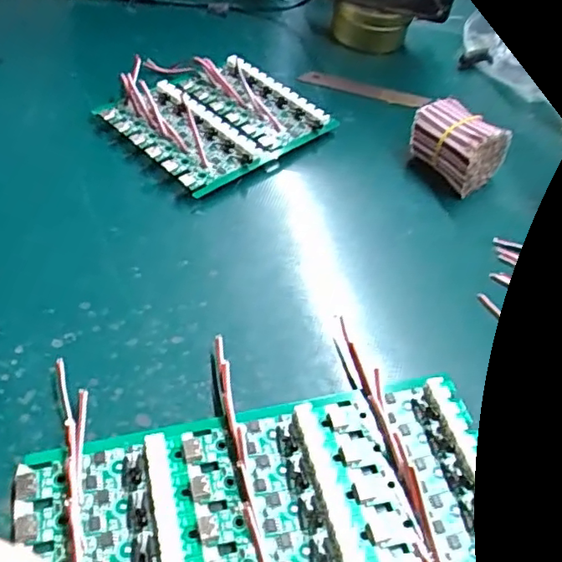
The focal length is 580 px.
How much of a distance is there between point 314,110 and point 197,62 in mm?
90

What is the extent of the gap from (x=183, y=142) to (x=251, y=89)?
6.9 centimetres

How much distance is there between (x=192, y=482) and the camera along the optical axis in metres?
0.229

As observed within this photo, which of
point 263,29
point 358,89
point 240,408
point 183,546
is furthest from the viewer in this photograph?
point 263,29

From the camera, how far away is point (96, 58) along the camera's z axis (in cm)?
44.7

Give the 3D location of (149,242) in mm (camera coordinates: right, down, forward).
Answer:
(-71, -21, 315)

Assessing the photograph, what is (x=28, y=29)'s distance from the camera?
465 mm

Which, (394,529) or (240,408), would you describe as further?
(240,408)

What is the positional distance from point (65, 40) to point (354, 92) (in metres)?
0.229

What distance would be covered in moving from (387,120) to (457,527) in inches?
10.55

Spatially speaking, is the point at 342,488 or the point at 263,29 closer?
the point at 342,488

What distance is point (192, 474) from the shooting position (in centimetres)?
23.2

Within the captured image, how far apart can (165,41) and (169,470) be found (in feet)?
1.250

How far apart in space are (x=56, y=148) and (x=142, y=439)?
0.239 metres

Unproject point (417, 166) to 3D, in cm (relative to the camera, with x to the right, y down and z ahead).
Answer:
(8.9, -7.4, 37.8)

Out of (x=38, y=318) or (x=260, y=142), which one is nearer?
(x=38, y=318)

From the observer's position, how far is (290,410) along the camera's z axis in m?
0.253

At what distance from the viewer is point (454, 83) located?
46.3 centimetres

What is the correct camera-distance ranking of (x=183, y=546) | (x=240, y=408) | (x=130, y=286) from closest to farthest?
1. (x=183, y=546)
2. (x=240, y=408)
3. (x=130, y=286)

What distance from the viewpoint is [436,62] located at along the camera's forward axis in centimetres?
48.1

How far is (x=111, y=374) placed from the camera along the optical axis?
0.855ft

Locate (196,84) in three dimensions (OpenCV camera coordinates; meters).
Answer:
(-0.058, -0.134, 0.397)

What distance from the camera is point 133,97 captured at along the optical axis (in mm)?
374
